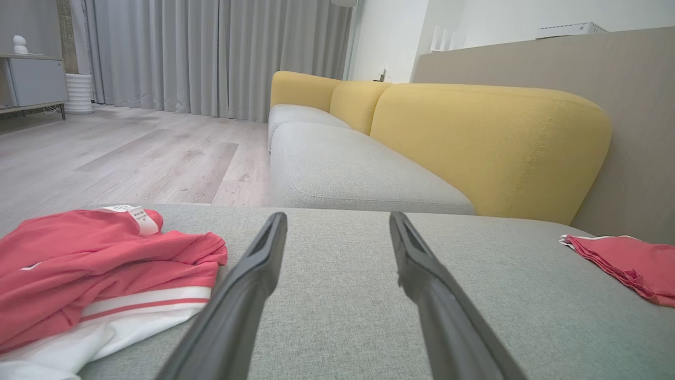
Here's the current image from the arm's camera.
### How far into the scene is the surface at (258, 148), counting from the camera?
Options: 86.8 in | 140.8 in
86.8 in

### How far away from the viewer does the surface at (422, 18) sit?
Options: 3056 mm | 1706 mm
1706 mm

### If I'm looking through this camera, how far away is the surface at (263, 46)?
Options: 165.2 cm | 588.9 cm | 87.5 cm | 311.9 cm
311.9 cm

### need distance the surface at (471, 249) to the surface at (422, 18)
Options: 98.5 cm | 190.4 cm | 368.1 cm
190.4 cm

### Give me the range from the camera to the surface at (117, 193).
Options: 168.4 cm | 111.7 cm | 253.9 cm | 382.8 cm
111.7 cm

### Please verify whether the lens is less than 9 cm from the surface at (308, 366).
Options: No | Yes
No

